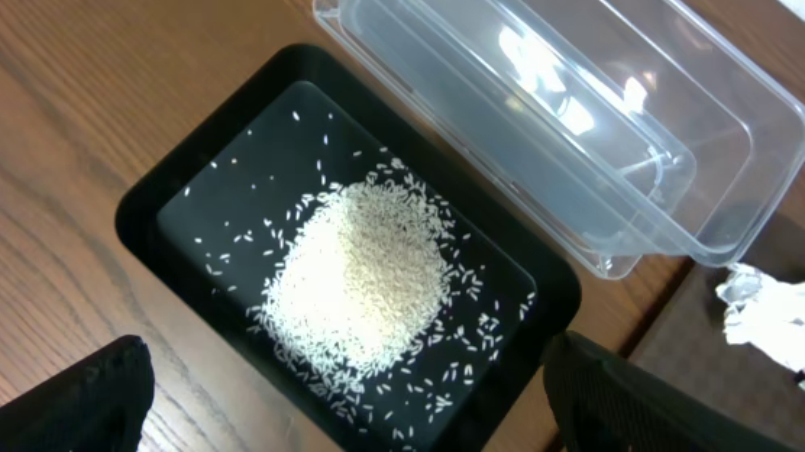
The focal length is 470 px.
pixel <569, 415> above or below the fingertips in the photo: below
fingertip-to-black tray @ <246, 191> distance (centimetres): 25.8
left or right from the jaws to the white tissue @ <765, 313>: right
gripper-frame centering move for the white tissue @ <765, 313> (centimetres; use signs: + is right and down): (30.7, 15.7)
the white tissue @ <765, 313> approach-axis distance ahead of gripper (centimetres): 19.6
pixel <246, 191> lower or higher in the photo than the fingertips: higher
